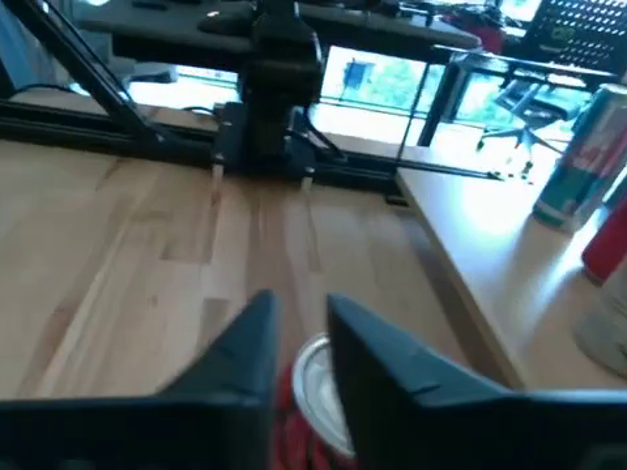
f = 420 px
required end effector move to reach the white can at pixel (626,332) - Right: 0.21 metres, down: 0.09 metres, forward: 0.13 metres
